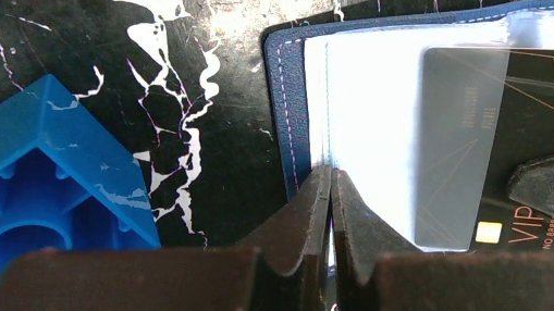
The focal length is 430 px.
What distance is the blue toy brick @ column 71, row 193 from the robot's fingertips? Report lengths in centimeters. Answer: 8.4 cm
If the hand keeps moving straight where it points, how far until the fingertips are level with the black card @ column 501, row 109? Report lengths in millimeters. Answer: 7 mm
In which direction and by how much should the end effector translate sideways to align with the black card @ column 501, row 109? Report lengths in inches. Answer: right by 2.1 in
